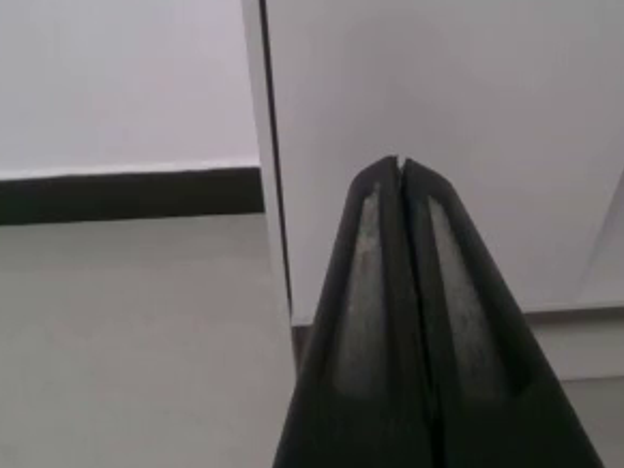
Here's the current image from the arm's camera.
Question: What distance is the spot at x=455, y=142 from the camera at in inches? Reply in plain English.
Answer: From where the picture was taken, the spot at x=455, y=142 is about 16.1 inches away.

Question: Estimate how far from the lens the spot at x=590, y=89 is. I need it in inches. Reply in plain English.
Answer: Along the camera's viewing axis, the spot at x=590, y=89 is 15.2 inches out.

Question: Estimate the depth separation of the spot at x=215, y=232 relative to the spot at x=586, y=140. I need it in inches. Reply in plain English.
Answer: The depth gap between the spot at x=586, y=140 and the farther spot at x=215, y=232 is 13.4 inches.

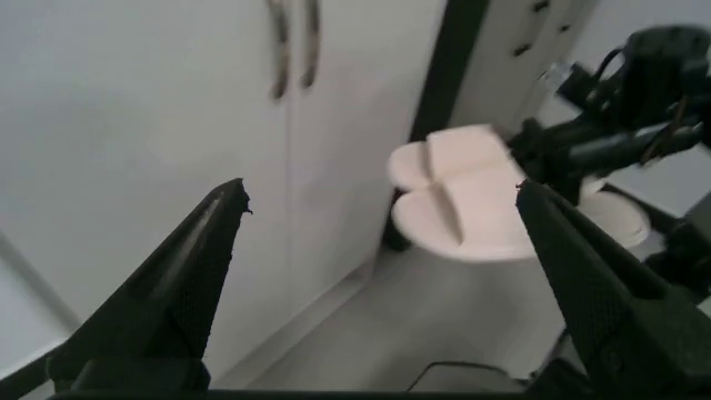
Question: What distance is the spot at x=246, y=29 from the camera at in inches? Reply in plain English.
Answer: From where the picture was taken, the spot at x=246, y=29 is about 9.7 inches away.

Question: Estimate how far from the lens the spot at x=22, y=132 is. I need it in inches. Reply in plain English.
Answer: Along the camera's viewing axis, the spot at x=22, y=132 is 6.9 inches out.

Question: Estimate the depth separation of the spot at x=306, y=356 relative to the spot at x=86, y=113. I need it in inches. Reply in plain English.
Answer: The depth gap between the spot at x=86, y=113 and the farther spot at x=306, y=356 is 22.0 inches.

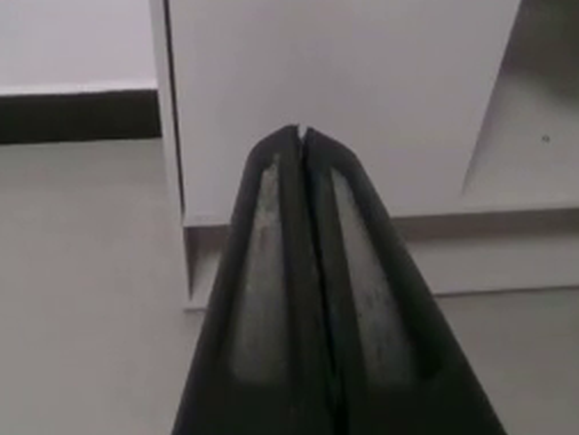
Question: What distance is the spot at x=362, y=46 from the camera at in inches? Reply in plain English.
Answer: From where the picture was taken, the spot at x=362, y=46 is about 19.1 inches away.

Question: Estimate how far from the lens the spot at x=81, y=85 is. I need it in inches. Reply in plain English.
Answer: Along the camera's viewing axis, the spot at x=81, y=85 is 30.1 inches out.

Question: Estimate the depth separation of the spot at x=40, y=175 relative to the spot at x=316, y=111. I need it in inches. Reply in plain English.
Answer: The depth gap between the spot at x=316, y=111 and the farther spot at x=40, y=175 is 10.2 inches.

